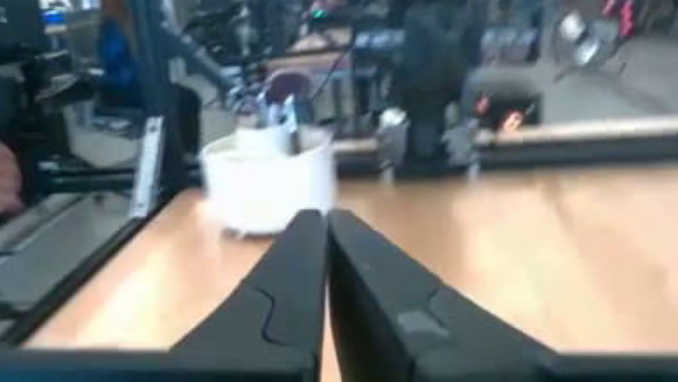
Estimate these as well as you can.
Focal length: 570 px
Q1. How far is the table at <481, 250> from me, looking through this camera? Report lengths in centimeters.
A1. Around 56.0 centimeters.

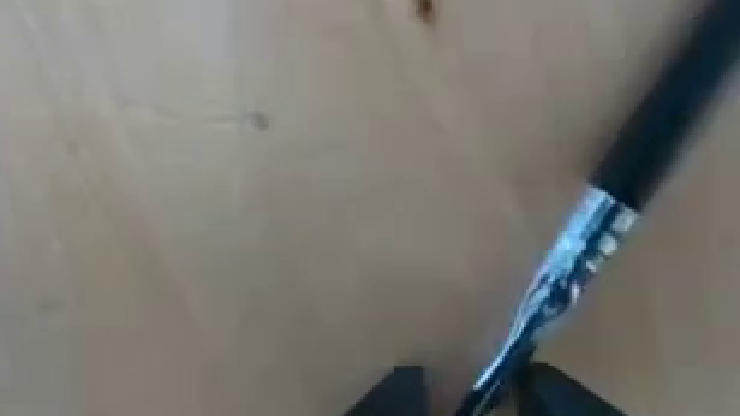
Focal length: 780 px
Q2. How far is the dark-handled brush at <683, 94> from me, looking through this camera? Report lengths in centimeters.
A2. Around 9.2 centimeters.

